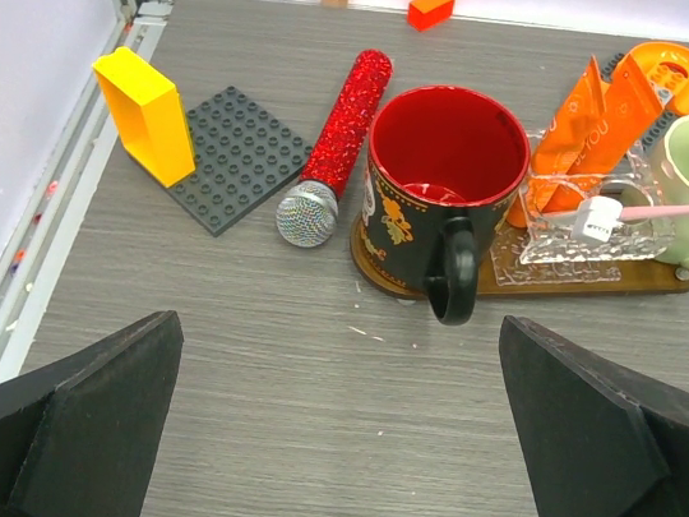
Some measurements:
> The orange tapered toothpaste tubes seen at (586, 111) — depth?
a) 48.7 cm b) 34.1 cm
b) 34.1 cm
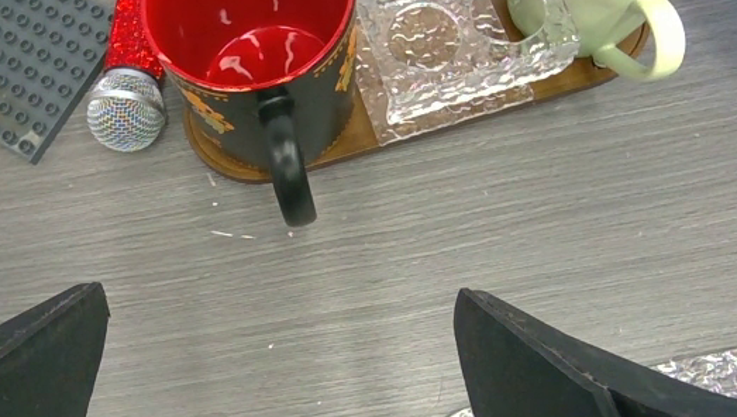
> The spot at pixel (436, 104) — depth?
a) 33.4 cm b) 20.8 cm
a) 33.4 cm
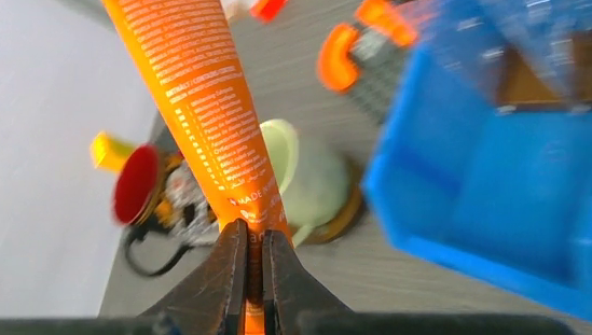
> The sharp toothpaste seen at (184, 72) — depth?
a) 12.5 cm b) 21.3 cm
a) 12.5 cm
